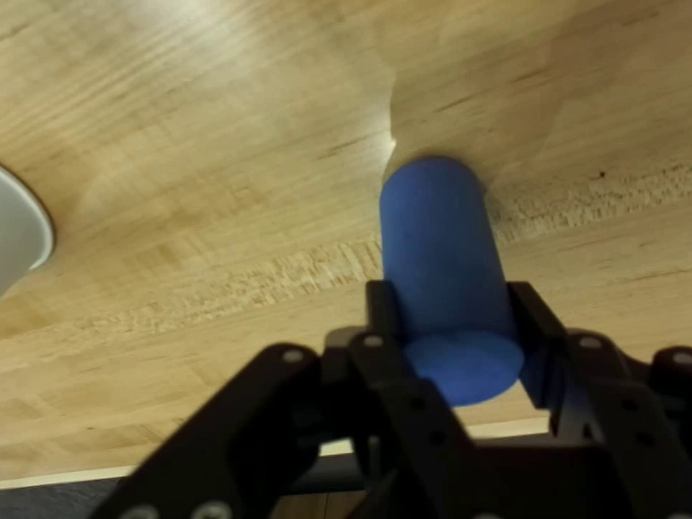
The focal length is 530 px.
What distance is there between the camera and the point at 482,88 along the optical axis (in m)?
0.168

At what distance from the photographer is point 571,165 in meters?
0.180

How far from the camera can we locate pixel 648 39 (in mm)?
149

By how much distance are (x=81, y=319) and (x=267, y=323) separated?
0.109m

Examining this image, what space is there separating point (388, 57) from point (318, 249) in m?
0.089

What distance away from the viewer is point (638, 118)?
165 mm

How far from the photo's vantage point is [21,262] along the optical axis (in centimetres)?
23.7

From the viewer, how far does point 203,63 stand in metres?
0.179

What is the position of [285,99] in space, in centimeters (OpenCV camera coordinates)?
(-2.1, -5.5, 18.2)

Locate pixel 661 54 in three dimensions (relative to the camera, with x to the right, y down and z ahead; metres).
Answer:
(0.091, -0.059, 0.151)

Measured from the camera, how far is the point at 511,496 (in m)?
0.075

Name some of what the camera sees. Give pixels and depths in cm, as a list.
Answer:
- blue cylinder block [444, 245]: 15.6 cm

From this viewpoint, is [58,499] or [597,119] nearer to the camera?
[597,119]

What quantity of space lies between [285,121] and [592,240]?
0.404ft

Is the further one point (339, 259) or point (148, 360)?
point (148, 360)

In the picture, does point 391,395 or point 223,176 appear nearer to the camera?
point 391,395

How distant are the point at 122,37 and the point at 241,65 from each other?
0.134 feet

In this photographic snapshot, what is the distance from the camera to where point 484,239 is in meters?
0.163
